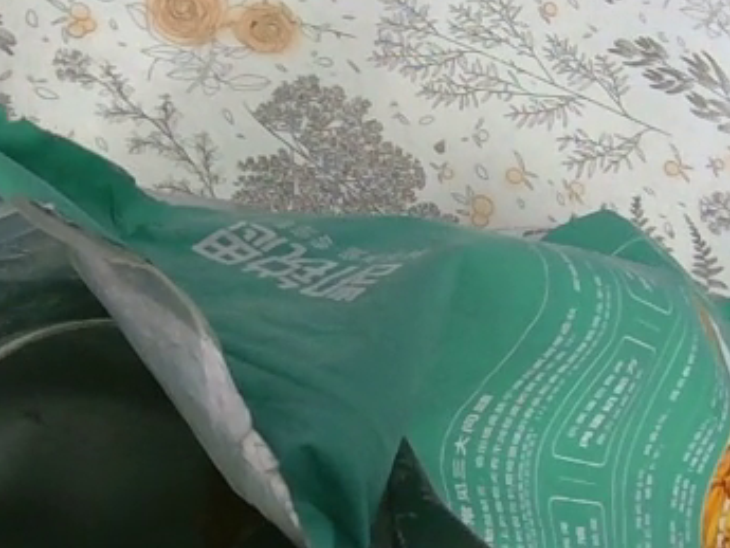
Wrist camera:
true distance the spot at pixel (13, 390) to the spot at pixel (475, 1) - 0.391 metres.
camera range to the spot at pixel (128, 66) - 0.457 metres.
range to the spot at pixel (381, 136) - 0.471 metres.
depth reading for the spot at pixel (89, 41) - 0.457 metres.
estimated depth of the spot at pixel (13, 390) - 0.161 metres.
